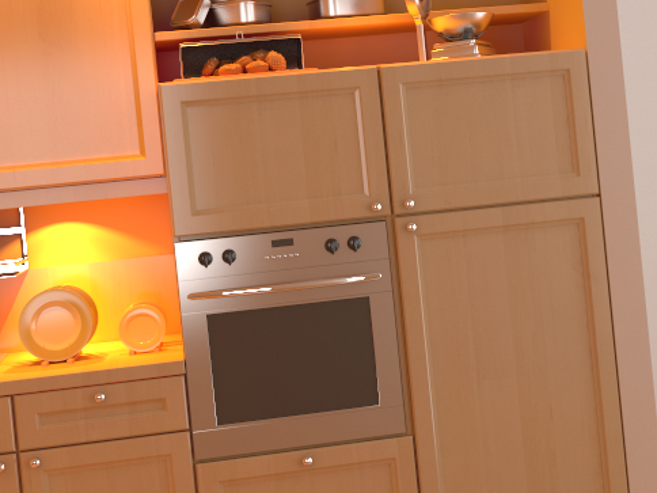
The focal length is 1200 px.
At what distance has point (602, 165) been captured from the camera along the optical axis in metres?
3.37

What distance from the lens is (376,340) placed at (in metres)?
3.31

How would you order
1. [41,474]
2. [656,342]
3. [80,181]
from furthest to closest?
[656,342]
[80,181]
[41,474]

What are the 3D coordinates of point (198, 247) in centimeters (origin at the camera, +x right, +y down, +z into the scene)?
(-35, 0, 324)

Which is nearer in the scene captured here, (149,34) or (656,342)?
(149,34)

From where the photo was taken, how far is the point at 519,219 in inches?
132

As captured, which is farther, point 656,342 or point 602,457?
point 656,342

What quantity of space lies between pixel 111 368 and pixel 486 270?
1050 mm

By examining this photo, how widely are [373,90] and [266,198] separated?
42cm

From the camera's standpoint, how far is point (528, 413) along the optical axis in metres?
3.39

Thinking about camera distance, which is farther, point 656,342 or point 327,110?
point 656,342

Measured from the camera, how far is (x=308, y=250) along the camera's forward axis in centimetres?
328

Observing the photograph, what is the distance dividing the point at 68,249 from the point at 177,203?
0.70m

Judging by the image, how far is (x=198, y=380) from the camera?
3.26 metres

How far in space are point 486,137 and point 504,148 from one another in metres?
0.06

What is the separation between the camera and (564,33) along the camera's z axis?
139 inches

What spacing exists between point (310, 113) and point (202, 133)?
0.30 meters

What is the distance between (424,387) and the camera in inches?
131

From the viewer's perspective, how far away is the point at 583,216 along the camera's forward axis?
3.37 m

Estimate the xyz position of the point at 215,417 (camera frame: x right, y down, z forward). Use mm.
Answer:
(-302, 456, 3271)

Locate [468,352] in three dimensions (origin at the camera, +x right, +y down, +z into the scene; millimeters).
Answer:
(391, 293, 3356)

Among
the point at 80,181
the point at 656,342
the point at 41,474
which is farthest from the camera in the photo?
the point at 656,342

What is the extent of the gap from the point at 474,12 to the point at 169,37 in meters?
0.89
